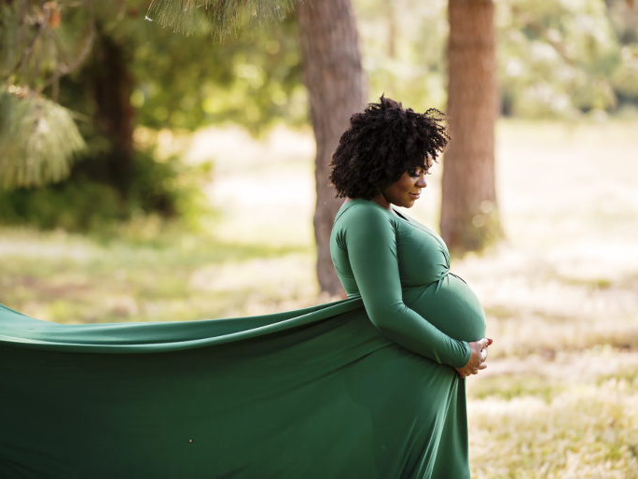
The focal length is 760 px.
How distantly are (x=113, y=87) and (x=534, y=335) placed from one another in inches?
508

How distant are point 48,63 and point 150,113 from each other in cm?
1301

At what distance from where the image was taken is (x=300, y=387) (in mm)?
3177

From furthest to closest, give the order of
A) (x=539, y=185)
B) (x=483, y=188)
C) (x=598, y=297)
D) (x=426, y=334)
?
(x=539, y=185) > (x=483, y=188) > (x=598, y=297) > (x=426, y=334)

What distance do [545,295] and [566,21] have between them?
26.8ft

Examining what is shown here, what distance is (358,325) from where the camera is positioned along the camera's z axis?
124 inches

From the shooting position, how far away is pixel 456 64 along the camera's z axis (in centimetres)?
1121

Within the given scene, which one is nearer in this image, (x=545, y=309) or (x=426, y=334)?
(x=426, y=334)

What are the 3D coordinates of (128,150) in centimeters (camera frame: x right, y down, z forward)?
(-449, -209, 1775)

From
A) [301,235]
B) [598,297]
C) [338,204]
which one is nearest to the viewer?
[338,204]

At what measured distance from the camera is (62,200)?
16761mm

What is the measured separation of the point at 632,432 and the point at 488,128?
7522 millimetres

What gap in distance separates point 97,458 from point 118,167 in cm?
1512

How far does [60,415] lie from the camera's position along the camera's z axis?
11.0 ft

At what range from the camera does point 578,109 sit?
48.3 feet

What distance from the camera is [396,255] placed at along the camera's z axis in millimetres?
2954

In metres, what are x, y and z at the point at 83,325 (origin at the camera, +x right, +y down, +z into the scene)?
(-1.14, 0.42, 3.66)

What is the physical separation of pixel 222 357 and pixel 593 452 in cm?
236

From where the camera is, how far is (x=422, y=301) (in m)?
3.05

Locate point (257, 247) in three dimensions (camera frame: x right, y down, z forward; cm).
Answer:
(-132, 18, 1631)

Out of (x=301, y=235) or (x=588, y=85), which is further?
(x=301, y=235)

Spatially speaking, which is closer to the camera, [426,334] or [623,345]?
[426,334]

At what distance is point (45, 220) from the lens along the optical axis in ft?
54.7
